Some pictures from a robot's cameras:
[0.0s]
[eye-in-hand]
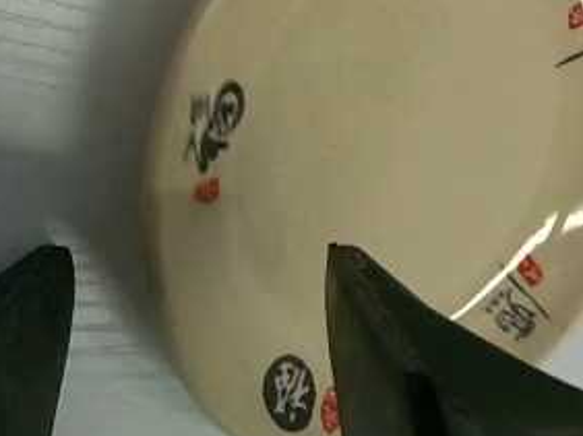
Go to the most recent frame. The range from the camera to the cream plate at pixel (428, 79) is 7 inches.
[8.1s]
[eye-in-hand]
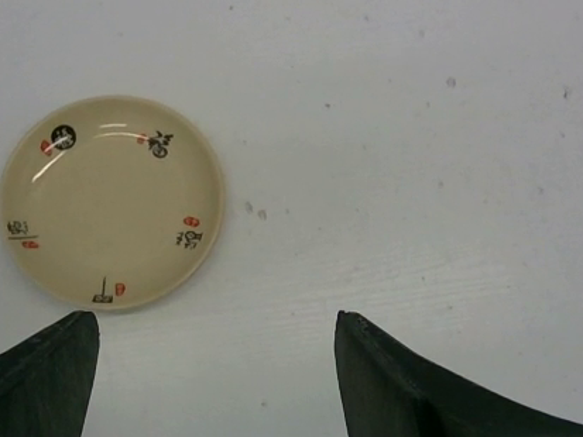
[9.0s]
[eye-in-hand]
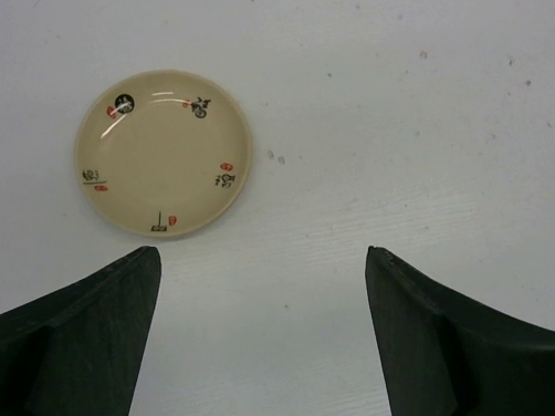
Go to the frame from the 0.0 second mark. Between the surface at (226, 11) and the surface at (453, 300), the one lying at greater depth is the surface at (453, 300).
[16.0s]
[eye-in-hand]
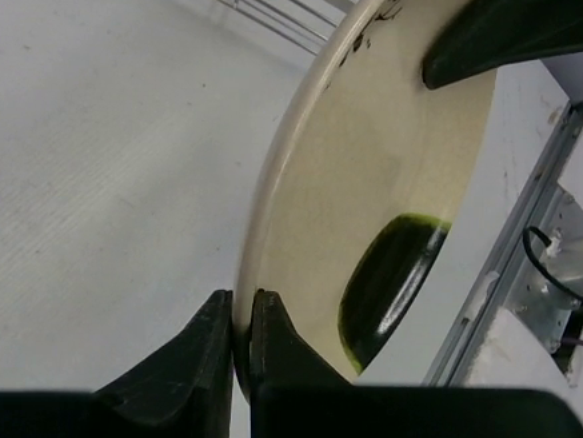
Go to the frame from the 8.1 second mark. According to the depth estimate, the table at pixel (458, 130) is 17 inches from the camera.
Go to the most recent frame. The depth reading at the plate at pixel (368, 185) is 7 inches.
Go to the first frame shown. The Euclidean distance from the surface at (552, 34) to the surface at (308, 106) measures 3 inches.
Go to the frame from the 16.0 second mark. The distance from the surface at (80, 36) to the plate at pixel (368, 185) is 12 inches.
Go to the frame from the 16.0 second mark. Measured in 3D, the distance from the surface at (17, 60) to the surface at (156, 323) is 9 inches.
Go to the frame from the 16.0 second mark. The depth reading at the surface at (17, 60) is 15 inches.
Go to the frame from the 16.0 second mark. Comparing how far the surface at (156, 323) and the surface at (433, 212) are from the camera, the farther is the surface at (156, 323).
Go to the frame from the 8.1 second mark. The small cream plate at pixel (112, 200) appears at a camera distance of 15 inches.
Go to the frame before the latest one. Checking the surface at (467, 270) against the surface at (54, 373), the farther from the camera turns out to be the surface at (467, 270).
